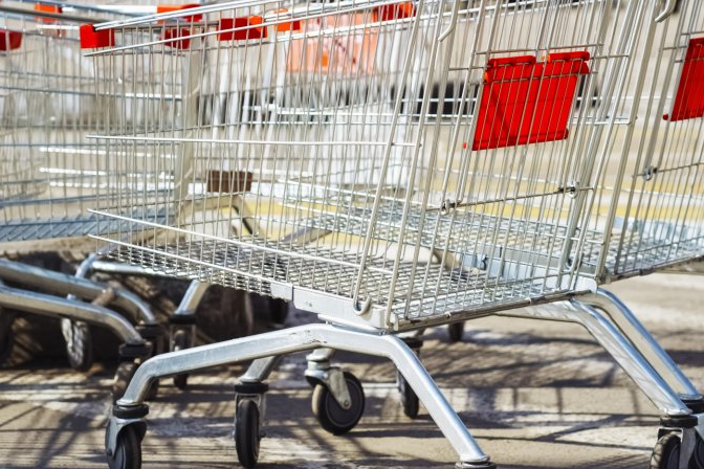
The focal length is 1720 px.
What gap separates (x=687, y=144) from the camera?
514 centimetres

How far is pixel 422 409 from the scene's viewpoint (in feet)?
18.3

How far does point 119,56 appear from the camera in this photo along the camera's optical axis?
5122 millimetres

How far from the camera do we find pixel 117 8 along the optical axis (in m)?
5.99

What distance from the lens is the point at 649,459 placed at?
5095 mm

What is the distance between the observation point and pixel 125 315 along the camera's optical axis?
614 cm

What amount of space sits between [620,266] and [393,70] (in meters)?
0.96

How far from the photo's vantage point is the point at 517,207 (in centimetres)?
507

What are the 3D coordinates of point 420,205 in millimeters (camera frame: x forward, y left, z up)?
(4341, -172, 72)

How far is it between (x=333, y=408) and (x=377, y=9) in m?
1.34

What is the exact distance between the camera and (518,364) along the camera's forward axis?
6.33 m

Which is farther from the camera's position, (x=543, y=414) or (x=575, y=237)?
(x=543, y=414)

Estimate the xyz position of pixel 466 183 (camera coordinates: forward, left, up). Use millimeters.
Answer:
(4523, -300, 133)

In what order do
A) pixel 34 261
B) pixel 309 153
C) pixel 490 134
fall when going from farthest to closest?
pixel 34 261
pixel 309 153
pixel 490 134

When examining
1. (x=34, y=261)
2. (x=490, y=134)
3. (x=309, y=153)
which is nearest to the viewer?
(x=490, y=134)

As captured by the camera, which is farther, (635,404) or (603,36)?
(635,404)

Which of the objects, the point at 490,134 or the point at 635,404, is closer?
the point at 490,134

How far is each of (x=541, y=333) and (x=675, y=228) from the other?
180cm

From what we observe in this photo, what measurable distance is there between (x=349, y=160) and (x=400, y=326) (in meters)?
0.94

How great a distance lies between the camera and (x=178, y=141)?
4970 millimetres

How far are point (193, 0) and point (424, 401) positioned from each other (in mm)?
4148

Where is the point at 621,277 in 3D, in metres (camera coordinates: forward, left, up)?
(4.87, -0.76, -0.12)

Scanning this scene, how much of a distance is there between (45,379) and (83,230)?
70 cm
